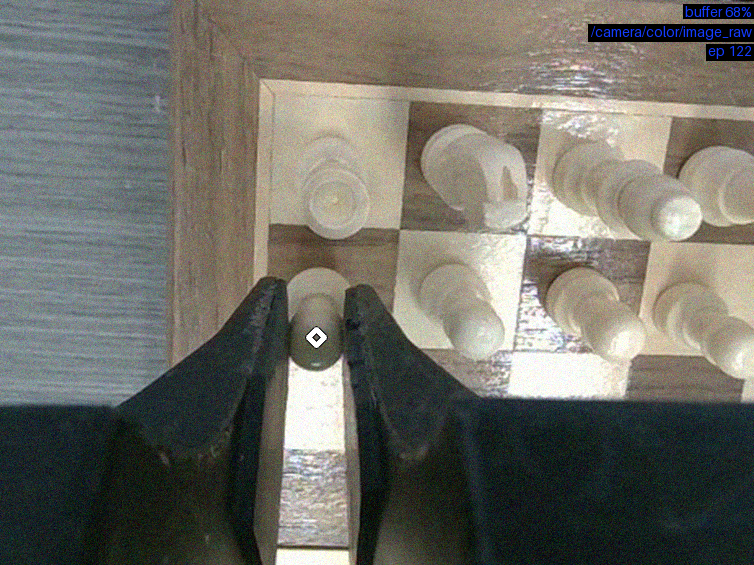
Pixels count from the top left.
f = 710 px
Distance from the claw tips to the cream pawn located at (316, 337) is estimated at 0.012 metres.
